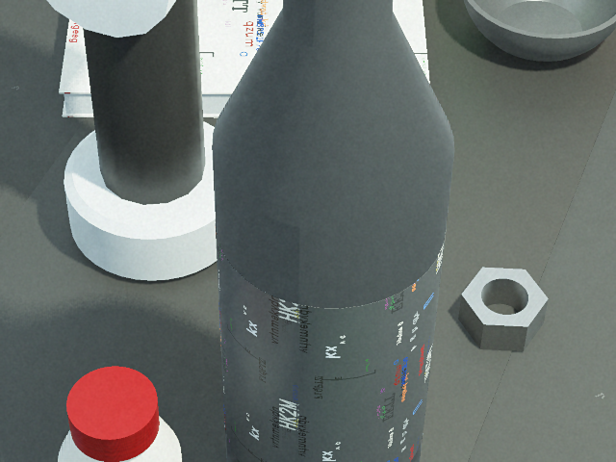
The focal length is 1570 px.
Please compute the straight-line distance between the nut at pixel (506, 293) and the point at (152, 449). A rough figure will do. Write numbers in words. Twenty-one centimetres.
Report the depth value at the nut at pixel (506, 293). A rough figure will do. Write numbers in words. Sixty-eight centimetres.
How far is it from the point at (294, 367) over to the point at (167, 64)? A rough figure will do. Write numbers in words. Sixteen centimetres.
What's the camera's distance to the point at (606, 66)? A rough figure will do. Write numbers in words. Eighty centimetres.
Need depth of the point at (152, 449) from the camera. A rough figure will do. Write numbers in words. Fifty-three centimetres.
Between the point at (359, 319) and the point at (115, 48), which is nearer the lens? The point at (359, 319).
